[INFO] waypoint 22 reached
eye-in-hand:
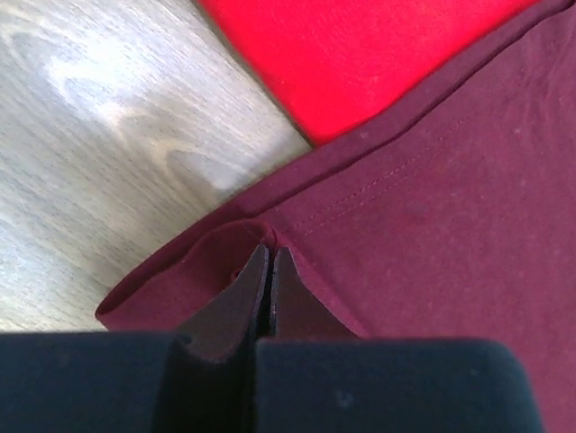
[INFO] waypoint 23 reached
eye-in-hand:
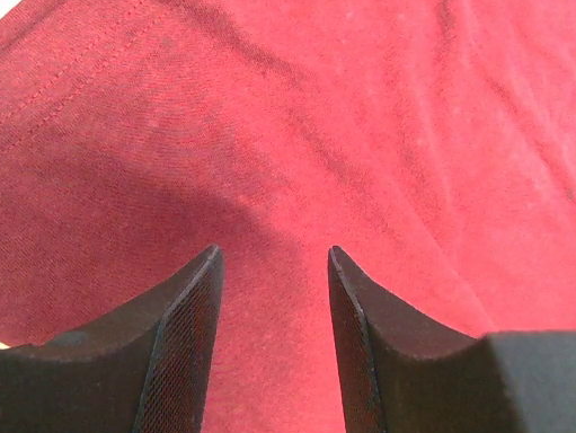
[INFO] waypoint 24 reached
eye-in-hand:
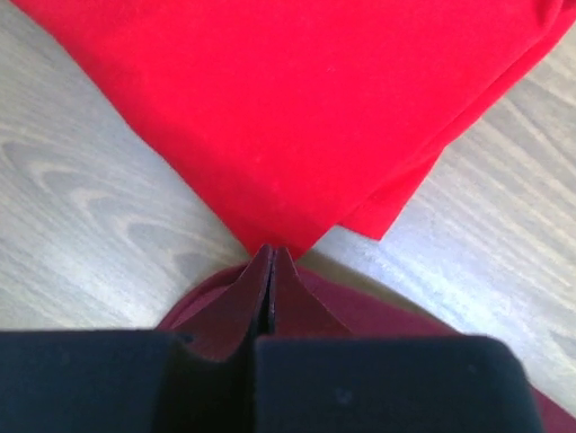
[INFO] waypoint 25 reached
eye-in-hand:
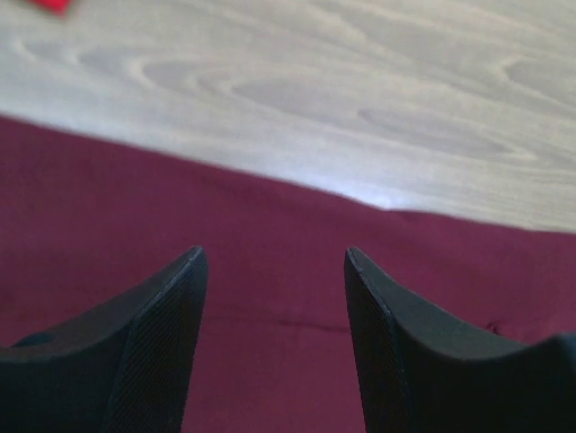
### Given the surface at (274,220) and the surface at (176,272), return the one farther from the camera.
The surface at (274,220).

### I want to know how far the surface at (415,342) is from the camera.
7.0cm.

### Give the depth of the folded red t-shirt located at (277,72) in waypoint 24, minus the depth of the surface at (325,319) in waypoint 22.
9.6cm.

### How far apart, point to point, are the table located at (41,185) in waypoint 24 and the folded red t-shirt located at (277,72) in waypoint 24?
12.1cm.

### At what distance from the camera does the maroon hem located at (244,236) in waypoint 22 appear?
18.7cm.

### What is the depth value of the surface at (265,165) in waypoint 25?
29.5cm.

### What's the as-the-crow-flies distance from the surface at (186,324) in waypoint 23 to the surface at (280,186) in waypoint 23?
8.7cm.

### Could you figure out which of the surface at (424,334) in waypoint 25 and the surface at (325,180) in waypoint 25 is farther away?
The surface at (325,180) in waypoint 25.

